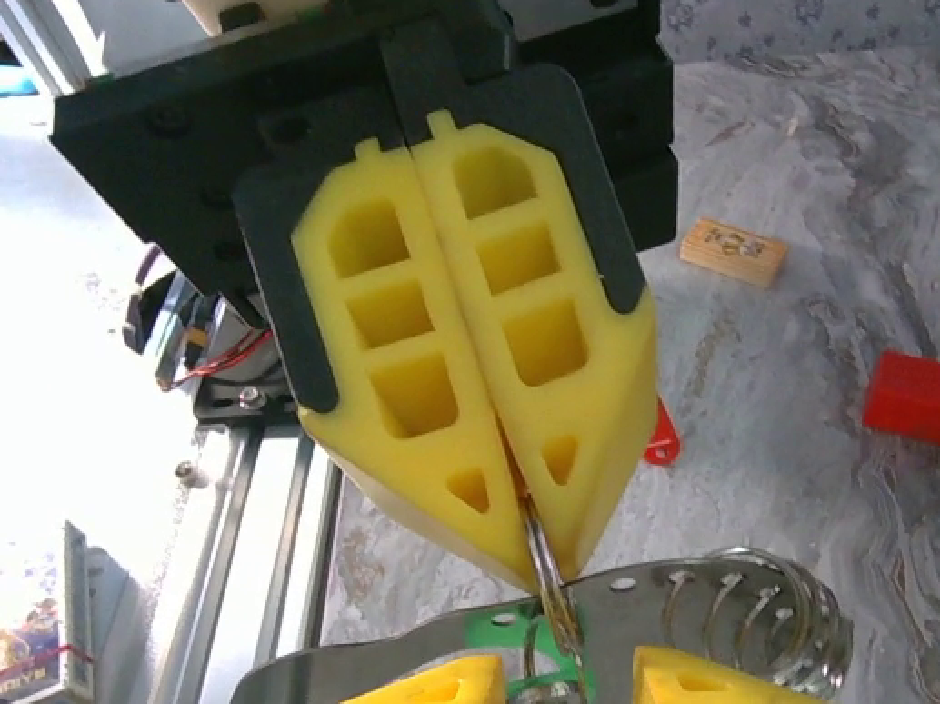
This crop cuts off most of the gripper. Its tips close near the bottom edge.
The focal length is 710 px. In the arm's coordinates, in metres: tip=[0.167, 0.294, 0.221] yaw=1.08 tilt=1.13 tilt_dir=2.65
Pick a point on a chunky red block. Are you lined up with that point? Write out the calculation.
Chunky red block: at (937, 399)
Going straight down, the gripper lands: below the picture
Offset right in the picture: about 0.179 m
Offset up in the picture: about 0.189 m
Picture right, in the arm's axes = (cos(yaw), sin(yaw)) = (cos(1.08), sin(1.08)) = (0.471, 0.882)
Picture up, in the arm's axes = (-sin(yaw), cos(yaw)) = (-0.882, 0.471)
Move = offset right * picture right + offset up * picture up = 0.179 * (0.471, 0.882) + 0.189 * (-0.882, 0.471) = (-0.082, 0.247) m
Goal = tip + move = (0.167, 0.294) + (-0.082, 0.247) = (0.085, 0.541) m
Distance to move = sqrt((-0.082)^2 + 0.247^2) = 0.260 m
Lined up (within 0.02 m)? 0.260 >= 0.02, so no
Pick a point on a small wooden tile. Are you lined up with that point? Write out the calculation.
Small wooden tile: at (733, 250)
Going straight down, the gripper lands: below the picture
Offset right in the picture: about 0.107 m
Offset up in the picture: about 0.325 m
Picture right, in the arm's axes = (cos(yaw), sin(yaw)) = (cos(1.08), sin(1.08)) = (0.471, 0.882)
Picture up, in the arm's axes = (-sin(yaw), cos(yaw)) = (-0.882, 0.471)
Move = offset right * picture right + offset up * picture up = 0.107 * (0.471, 0.882) + 0.325 * (-0.882, 0.471) = (-0.236, 0.247) m
Goal = tip + move = (0.167, 0.294) + (-0.236, 0.247) = (-0.069, 0.541) m
Distance to move = sqrt((-0.236)^2 + 0.247^2) = 0.342 m
Lined up (within 0.02 m)? 0.342 >= 0.02, so no
